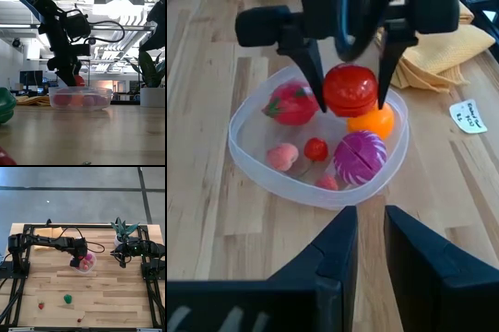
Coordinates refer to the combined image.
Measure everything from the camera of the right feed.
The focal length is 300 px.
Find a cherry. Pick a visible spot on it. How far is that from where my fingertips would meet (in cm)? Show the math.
Where the fingertips would meet: at (374, 219), depth: about 10.9 cm
Cherry: at (315, 148), depth: about 32.0 cm
Forward = object depth - fingertip depth = 32.0 - 10.9 = 21.1 cm
Right of the fingertips: about -4.2 cm
Down from the fingertips: about -3.9 cm
Straight-line distance = sqrt(forward^2 + right^2 + down^2) = sqrt(21.1^2 + (-4.2)^2 + (-3.9)^2) = 21.9 cm
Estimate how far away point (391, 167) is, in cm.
30.6
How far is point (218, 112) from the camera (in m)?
0.375
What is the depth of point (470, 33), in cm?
48.6
